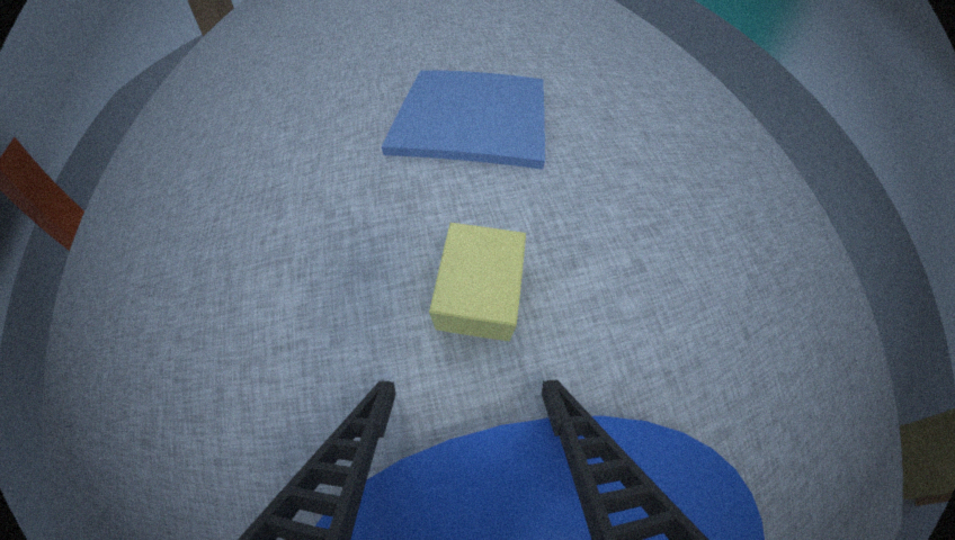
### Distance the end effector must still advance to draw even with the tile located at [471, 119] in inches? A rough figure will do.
5 inches

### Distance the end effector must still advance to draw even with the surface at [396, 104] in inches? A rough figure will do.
6 inches

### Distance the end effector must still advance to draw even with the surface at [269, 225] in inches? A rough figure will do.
3 inches

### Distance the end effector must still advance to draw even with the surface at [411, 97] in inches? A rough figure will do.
6 inches

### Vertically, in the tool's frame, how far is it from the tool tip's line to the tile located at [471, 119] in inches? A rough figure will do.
5 inches up

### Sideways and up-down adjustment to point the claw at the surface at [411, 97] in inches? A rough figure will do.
2 inches to the left; 6 inches up

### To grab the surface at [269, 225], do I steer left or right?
Left

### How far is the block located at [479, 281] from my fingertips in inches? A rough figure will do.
2 inches

